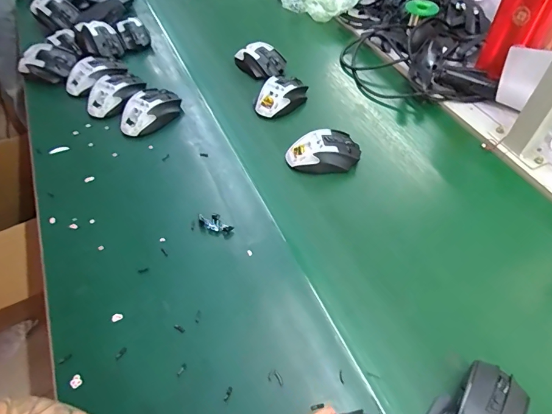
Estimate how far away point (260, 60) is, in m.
0.767
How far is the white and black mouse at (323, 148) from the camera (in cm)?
62.0
